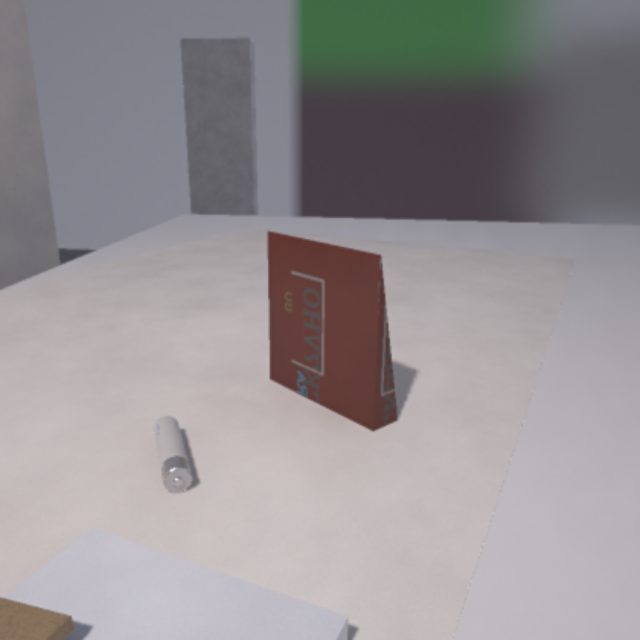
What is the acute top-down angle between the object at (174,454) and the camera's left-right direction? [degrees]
71

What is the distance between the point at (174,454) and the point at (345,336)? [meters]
0.090

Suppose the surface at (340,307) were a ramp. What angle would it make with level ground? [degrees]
90

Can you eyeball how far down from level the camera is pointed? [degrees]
18

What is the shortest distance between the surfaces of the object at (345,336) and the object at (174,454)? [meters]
0.067

